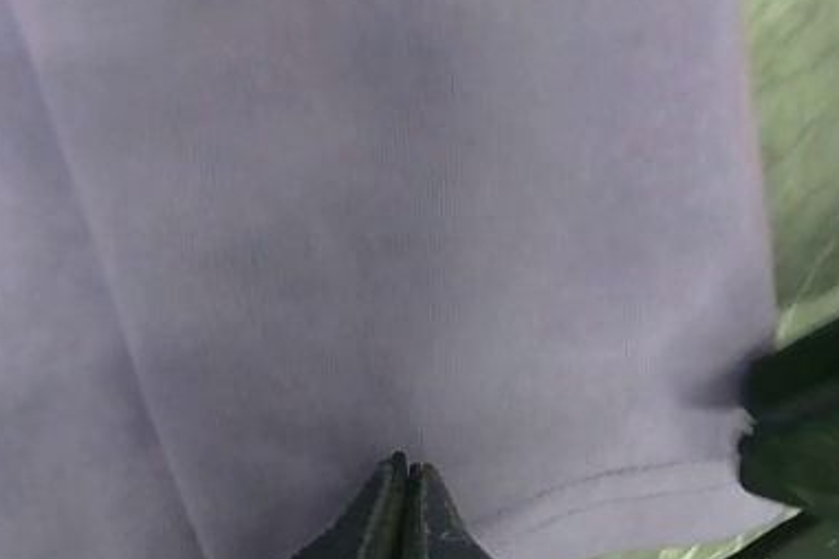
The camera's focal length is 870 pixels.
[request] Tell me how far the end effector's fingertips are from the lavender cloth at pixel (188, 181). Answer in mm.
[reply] 61
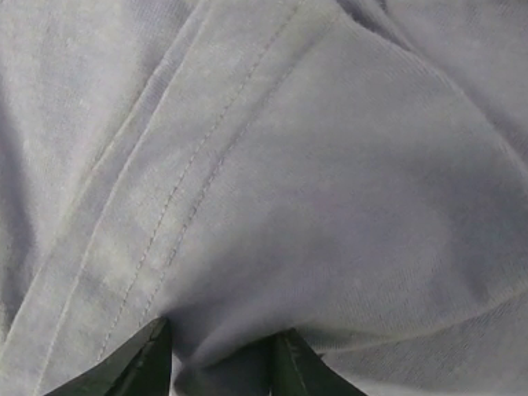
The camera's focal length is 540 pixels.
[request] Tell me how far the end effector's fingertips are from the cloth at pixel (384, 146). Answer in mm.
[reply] 65
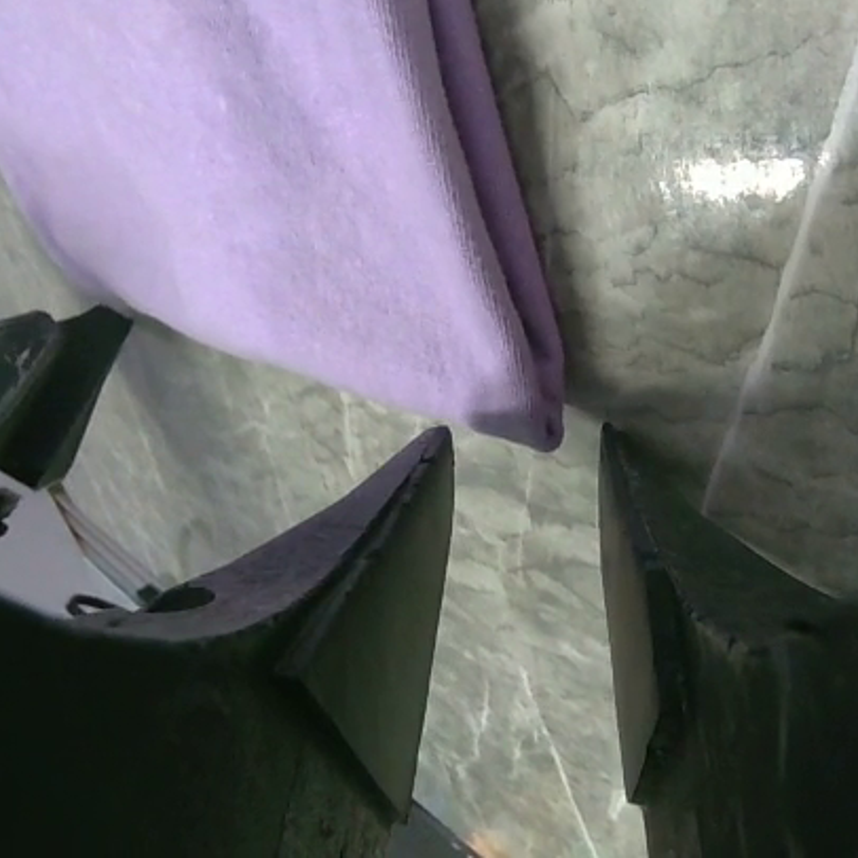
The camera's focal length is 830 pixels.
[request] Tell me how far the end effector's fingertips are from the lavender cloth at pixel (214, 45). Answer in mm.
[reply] 95
